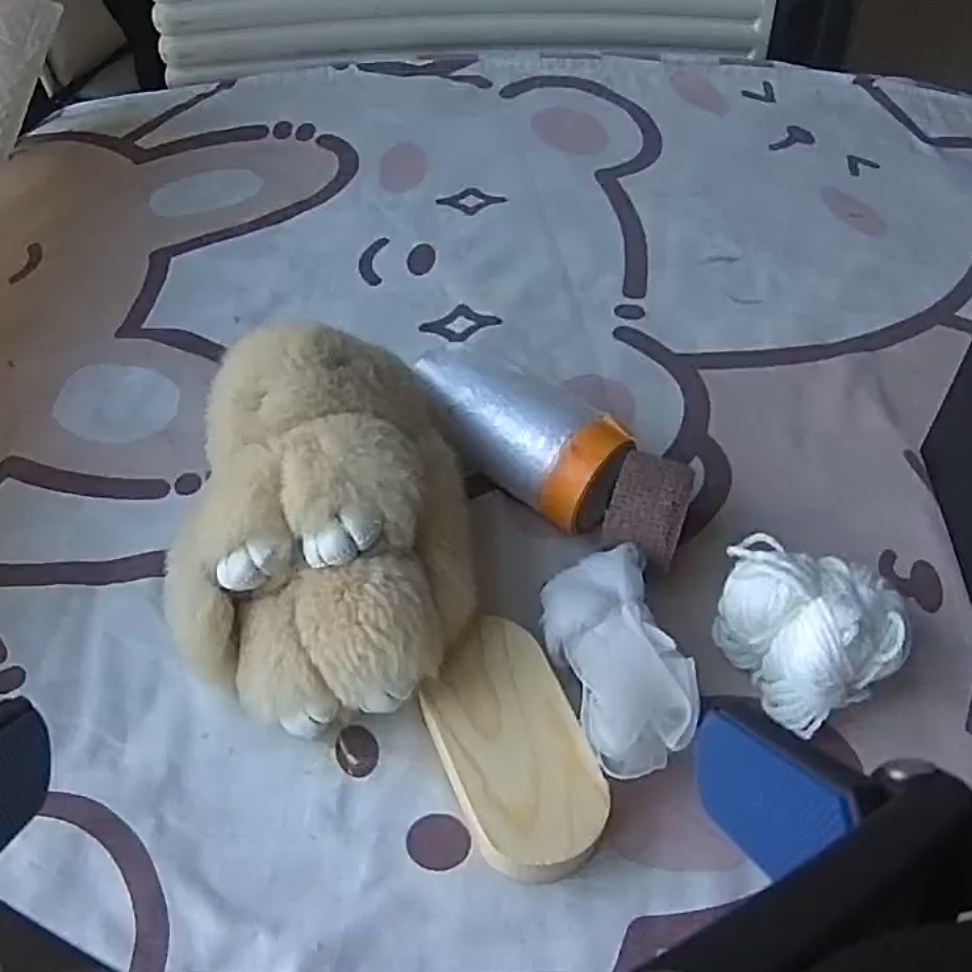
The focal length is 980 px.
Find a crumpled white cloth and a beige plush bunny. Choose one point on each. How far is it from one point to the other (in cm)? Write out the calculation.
Crumpled white cloth: at (620, 674), depth ≈ 29.5 cm
Beige plush bunny: at (317, 522), depth ≈ 31.5 cm
Gap across the image ≈ 10.5 cm
Depth gap = 31.5 − 29.5 = 2.0 cm
Straight-line distance = √(gap across the image² + depth gap²) = √(10.5² + 2.0²) = 10.7 cm
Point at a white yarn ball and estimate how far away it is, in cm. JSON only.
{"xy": [810, 628], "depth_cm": 30.2}
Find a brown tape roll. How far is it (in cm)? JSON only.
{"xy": [649, 509], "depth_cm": 34.0}
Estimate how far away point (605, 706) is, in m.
0.29
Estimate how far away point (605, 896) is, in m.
0.29
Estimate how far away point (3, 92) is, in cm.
54.5
